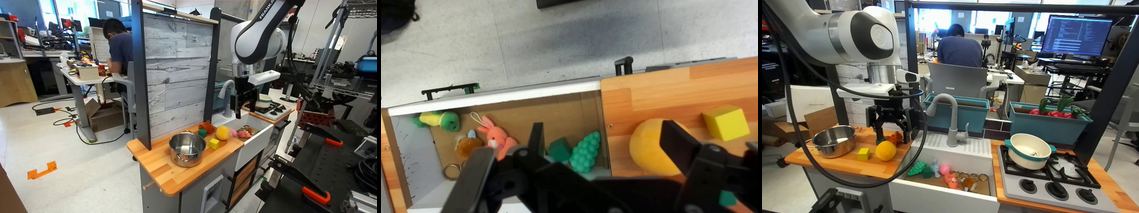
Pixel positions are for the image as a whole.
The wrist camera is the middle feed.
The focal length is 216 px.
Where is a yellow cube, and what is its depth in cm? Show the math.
Pixel: (727, 123)
Edges: (721, 107), (731, 140)
Apparent size = sqrt((731 - 721)^2 + (140 - 107)^2) = 34 px
Physical size: about 3.8 cm
Depth = focal length * physical size / apparent size = 216 * 3.8 / 34 = 24.1 cm
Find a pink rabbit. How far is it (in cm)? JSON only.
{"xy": [497, 137], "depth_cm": 37.7}
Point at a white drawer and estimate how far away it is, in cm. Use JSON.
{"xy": [498, 99], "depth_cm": 31.1}
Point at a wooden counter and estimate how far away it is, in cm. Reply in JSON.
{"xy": [652, 94], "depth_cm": 26.8}
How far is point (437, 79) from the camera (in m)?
0.91
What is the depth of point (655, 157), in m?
0.23
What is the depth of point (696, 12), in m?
0.75
